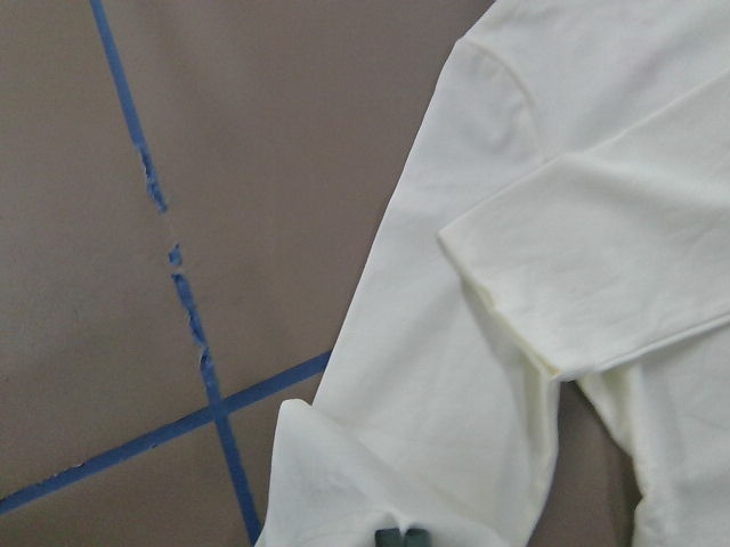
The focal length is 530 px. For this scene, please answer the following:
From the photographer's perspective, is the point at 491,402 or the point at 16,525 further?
the point at 16,525

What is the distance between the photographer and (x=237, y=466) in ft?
0.977

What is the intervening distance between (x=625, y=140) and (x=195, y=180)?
10.32 inches

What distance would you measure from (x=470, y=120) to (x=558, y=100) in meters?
0.052

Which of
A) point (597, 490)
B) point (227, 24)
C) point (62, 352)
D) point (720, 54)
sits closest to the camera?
point (597, 490)

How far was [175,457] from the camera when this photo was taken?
0.306m

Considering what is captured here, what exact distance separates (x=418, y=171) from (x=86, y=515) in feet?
0.921

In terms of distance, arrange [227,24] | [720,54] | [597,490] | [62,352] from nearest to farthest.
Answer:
[597,490], [720,54], [62,352], [227,24]

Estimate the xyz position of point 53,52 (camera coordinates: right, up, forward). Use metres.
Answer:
(-0.233, 0.167, 0.393)

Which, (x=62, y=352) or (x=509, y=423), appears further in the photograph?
(x=62, y=352)

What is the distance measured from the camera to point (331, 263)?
12.49 inches

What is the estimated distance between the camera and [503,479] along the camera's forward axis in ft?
0.880

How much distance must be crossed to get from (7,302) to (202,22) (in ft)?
0.765

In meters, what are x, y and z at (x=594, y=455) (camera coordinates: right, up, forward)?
(0.115, -0.090, 0.266)

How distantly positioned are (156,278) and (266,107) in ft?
0.432

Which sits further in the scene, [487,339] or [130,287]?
[130,287]

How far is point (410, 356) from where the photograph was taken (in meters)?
0.291

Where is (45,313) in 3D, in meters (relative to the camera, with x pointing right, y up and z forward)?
(-0.207, -0.024, 0.342)

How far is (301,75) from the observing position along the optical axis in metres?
0.351

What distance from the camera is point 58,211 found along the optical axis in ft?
1.178

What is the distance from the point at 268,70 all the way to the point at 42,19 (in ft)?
0.644

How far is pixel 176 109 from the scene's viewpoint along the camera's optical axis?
0.361m

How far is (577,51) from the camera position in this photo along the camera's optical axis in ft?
1.040
